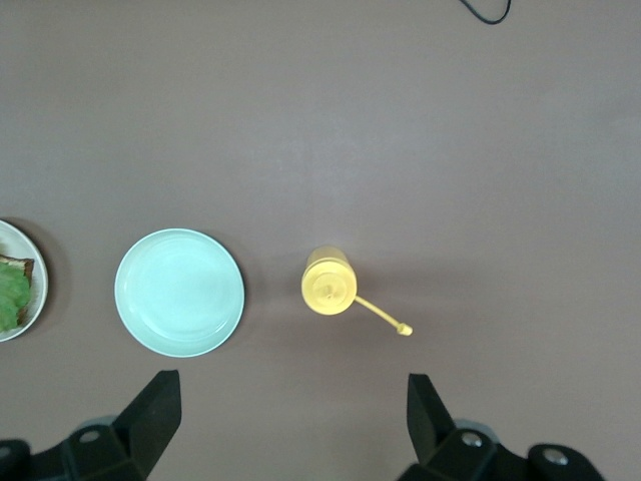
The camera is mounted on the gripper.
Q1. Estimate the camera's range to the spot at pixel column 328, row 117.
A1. around 574 millimetres

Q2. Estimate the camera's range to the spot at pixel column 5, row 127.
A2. around 593 millimetres

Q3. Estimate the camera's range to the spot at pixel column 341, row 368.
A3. around 611 millimetres

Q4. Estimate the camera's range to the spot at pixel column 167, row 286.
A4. around 599 millimetres

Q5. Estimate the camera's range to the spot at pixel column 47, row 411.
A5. around 638 millimetres

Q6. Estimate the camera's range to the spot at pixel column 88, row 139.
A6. around 591 millimetres

